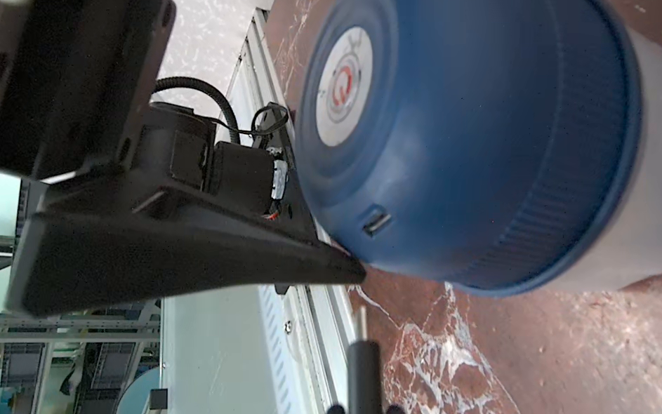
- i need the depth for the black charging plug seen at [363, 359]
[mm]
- 91 millimetres or so.
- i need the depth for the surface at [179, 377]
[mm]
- 742 millimetres or so.
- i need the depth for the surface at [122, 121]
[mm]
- 139 millimetres or so.
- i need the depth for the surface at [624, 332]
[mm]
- 162 millimetres or so.
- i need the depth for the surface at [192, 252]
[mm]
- 110 millimetres or so.
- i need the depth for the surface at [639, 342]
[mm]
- 157 millimetres or so.
